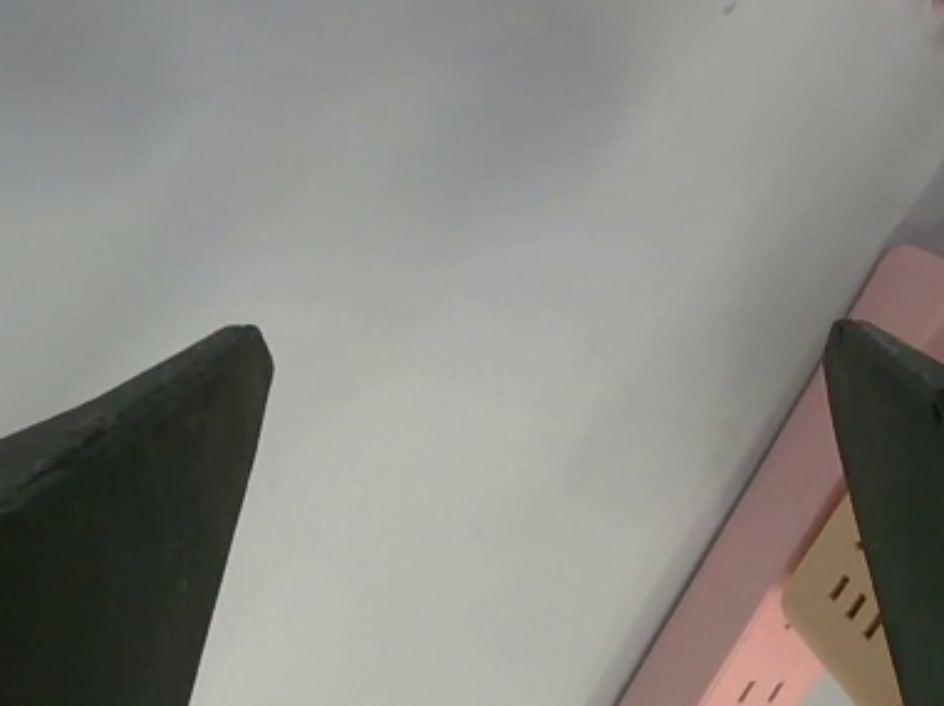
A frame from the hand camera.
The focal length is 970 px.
With the gripper at the image centre, which of its sides is more likely to bump the yellow plug at pixel 828,600, left or right?
Right
If the yellow plug at pixel 828,600 were pushed a little toward the left edge of the frame, would it get farther from the centre?
No
